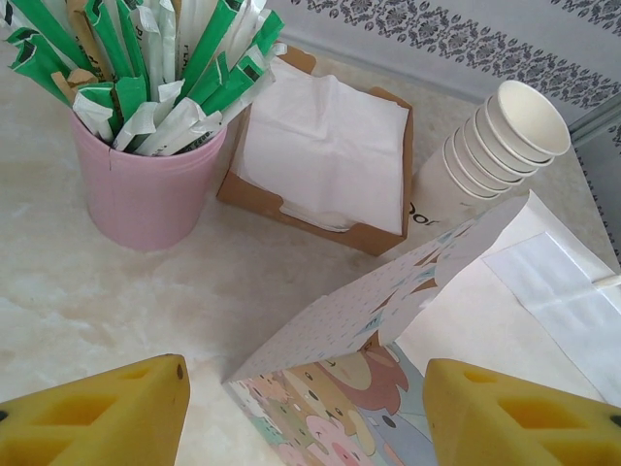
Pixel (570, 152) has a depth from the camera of 743 mm.
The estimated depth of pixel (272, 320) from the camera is 386 mm.
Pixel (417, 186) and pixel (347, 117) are 120 mm apart.
